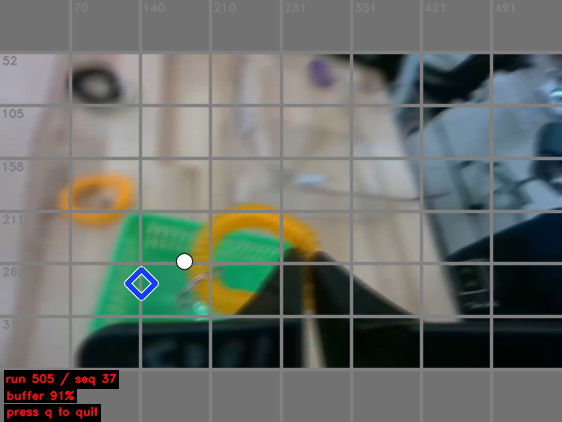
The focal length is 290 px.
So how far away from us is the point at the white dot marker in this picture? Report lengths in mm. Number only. 271
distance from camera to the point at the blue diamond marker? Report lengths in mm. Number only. 249
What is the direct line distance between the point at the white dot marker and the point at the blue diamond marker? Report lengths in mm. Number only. 41
